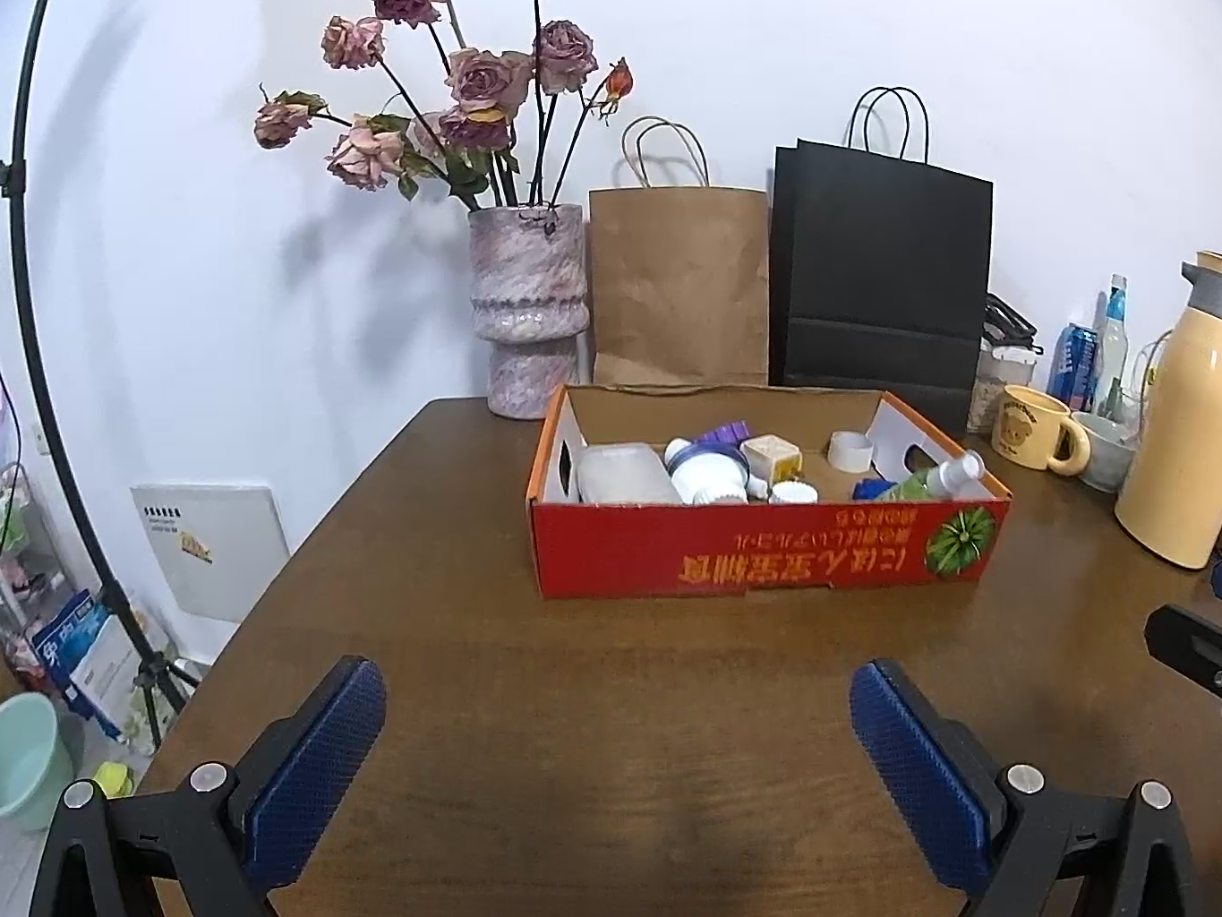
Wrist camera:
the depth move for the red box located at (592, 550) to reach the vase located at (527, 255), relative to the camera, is farther
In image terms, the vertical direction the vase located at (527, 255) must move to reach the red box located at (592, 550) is down.
